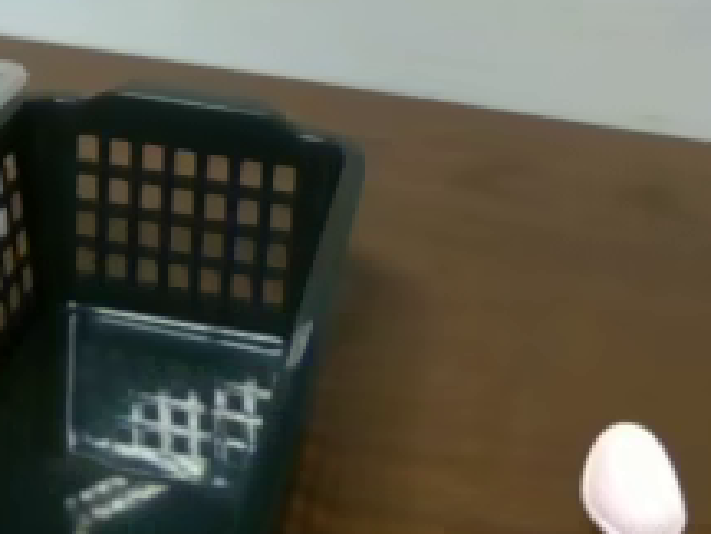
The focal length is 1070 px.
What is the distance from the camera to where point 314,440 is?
0.36 meters

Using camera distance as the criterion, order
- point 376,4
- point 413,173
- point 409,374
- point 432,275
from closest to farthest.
point 409,374
point 432,275
point 413,173
point 376,4

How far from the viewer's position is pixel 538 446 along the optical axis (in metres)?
0.37

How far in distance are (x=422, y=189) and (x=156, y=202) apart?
0.17 meters

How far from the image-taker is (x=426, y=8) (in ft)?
1.87

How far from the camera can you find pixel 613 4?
553 millimetres

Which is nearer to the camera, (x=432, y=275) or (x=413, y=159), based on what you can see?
(x=432, y=275)

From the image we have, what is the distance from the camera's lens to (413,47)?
0.58 meters

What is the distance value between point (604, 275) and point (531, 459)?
0.429 feet

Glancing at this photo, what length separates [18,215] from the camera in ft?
1.20

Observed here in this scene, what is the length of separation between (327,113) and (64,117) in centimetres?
23.3

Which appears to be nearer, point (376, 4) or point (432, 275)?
point (432, 275)

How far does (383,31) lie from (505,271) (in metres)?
0.18

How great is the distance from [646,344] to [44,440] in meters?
0.23

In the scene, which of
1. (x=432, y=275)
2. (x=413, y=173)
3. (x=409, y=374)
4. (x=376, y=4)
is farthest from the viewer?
(x=376, y=4)

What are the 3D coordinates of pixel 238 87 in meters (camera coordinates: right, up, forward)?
(-0.065, 0.100, 0.592)

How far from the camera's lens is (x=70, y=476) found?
0.34m

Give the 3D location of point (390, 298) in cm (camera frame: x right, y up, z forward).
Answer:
(1.4, -1.2, 44.0)

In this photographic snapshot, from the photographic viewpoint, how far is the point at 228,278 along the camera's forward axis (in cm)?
38.9

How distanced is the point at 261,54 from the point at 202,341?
0.25 metres

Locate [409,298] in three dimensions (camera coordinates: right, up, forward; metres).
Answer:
(0.022, -0.012, 0.442)

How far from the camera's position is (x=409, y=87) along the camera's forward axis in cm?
59.8

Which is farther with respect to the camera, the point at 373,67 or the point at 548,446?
the point at 373,67
